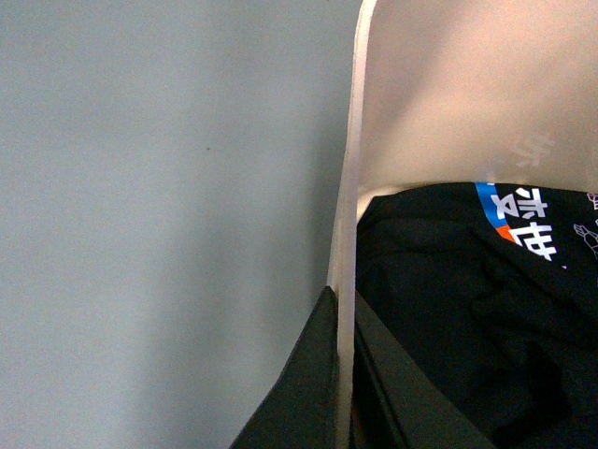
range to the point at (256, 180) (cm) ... 37.5
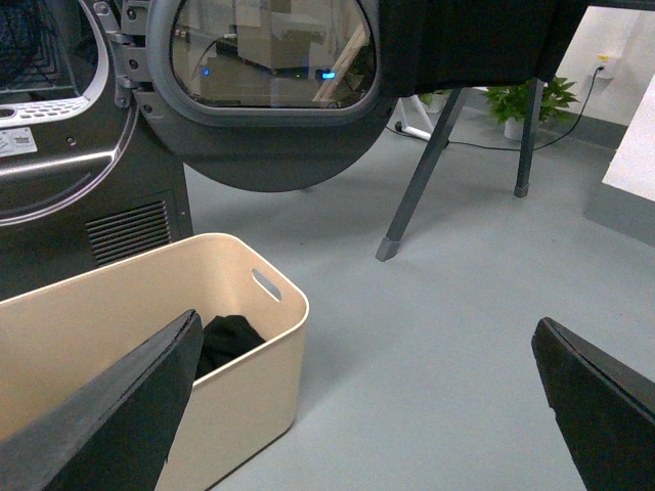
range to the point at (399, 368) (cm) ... 77.9
